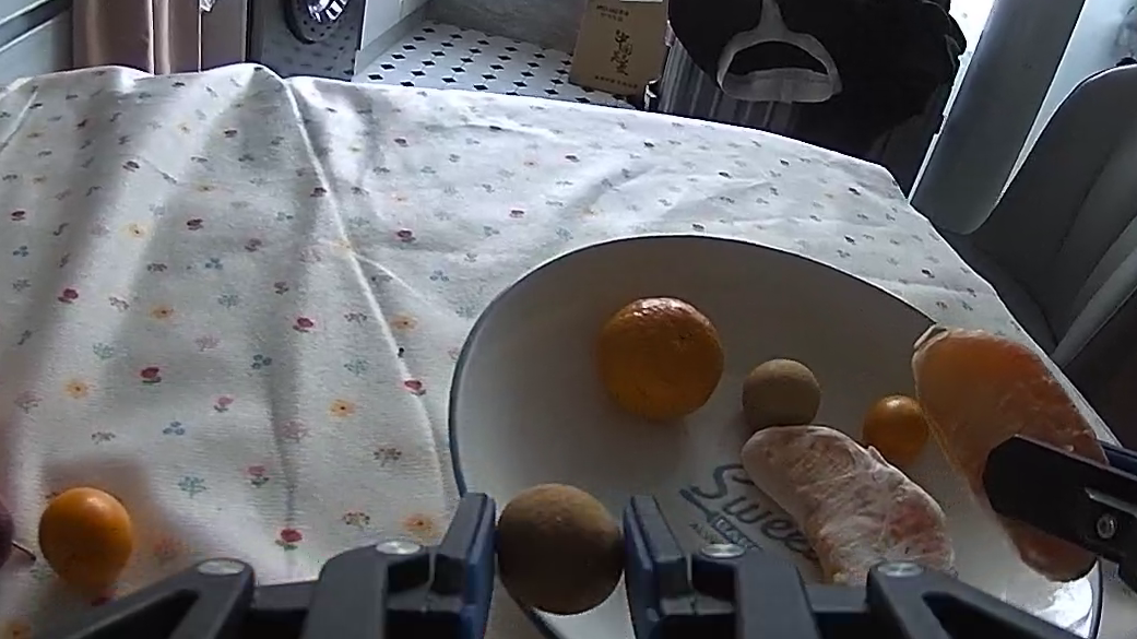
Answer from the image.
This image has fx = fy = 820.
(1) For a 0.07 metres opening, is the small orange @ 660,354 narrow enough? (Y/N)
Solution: Y
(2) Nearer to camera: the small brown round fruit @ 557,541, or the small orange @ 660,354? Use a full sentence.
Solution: Comparing the small brown round fruit @ 557,541 and the small orange @ 660,354, the smaller distance from the camera belongs to the small brown round fruit.
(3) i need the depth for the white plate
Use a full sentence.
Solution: Looking through the camera, the white plate is about 0.234 metres away.
